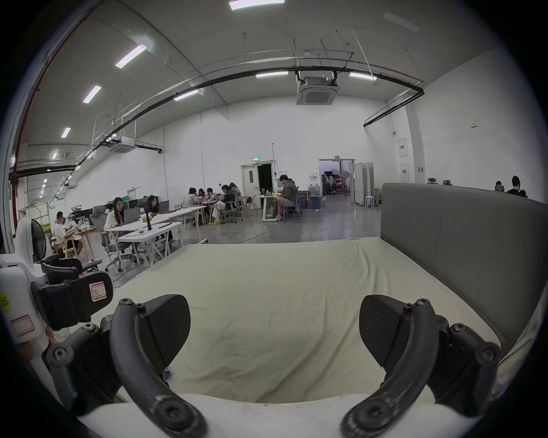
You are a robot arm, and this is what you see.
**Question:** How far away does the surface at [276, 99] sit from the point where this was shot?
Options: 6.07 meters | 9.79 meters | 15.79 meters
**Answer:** 6.07 meters

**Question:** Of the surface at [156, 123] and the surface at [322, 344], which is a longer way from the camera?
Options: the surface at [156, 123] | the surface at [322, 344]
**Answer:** the surface at [156, 123]

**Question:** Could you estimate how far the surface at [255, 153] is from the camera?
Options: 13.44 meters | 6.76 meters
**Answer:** 6.76 meters

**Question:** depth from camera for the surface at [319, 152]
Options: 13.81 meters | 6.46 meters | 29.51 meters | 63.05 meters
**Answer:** 6.46 meters

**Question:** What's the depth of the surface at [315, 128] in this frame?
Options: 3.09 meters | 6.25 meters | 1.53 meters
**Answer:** 6.25 meters

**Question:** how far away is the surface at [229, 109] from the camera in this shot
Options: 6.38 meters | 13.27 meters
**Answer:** 6.38 meters

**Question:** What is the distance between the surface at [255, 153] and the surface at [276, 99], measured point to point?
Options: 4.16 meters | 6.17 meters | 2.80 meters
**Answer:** 2.80 meters

